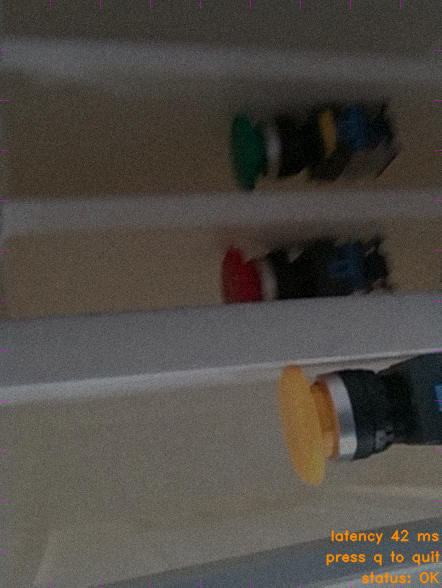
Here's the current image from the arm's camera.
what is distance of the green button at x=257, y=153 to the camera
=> 12.3 inches
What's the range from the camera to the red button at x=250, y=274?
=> 12.0 inches
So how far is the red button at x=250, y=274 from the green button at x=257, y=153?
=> 2.3 inches
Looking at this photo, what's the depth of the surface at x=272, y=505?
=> 12.9 inches
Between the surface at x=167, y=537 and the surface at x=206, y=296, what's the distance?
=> 4.8 inches
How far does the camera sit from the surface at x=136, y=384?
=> 5.9 inches
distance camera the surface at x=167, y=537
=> 11.1 inches
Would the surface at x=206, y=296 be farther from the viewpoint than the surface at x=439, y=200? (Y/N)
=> Y
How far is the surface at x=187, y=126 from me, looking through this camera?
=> 12.4 inches
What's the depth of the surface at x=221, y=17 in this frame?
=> 12.8 inches
